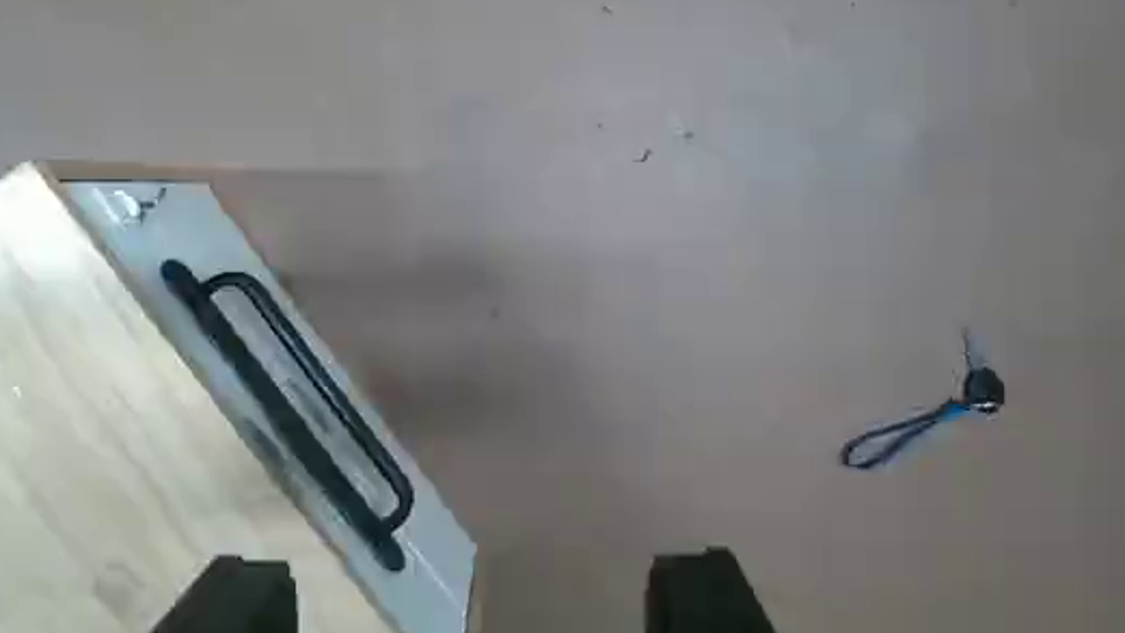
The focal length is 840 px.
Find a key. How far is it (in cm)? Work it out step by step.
Pixel: (929, 418)
Edge pixels: (880, 465), (988, 366)
Apparent size = √((988 − 880)² + (465 − 366)²) = 147 px
True size ≈ 10.5 cm
Distance = focal length × true size / apparent size = 840 × 10.5 / 147 = 60.0 cm
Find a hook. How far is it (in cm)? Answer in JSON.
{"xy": [124, 206], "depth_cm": 43.0}
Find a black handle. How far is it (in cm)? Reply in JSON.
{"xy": [288, 418], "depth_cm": 44.5}
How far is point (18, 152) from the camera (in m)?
0.584
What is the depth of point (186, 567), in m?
0.402
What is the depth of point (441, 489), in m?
0.616
